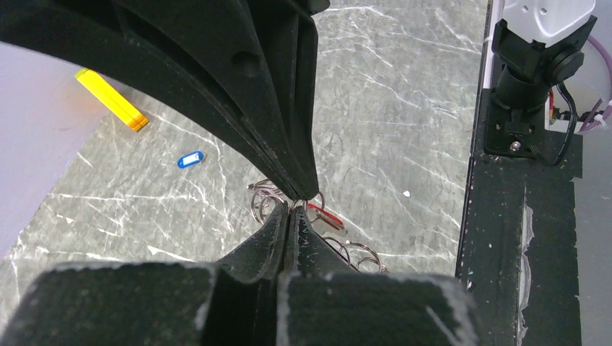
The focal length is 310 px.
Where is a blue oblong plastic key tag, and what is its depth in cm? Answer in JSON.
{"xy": [194, 158], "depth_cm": 54.0}
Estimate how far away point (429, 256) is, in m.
0.385
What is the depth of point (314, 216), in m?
0.445
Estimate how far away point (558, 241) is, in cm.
35.6
